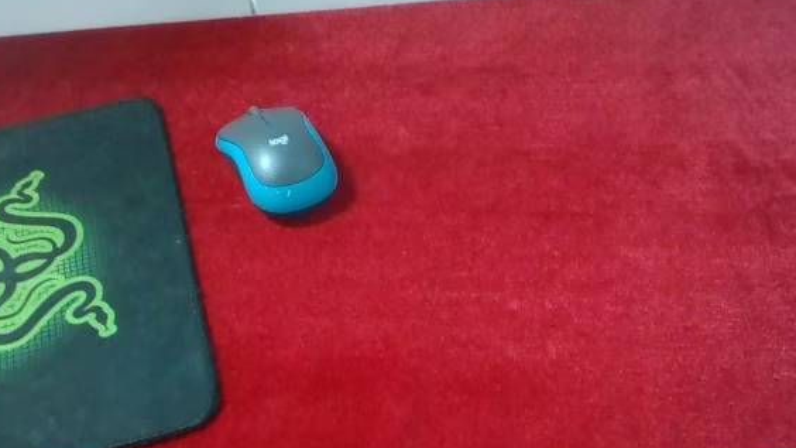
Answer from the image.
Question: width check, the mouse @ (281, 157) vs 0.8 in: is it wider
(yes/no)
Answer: Yes

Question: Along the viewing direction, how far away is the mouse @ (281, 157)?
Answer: 45.2 cm from the camera.

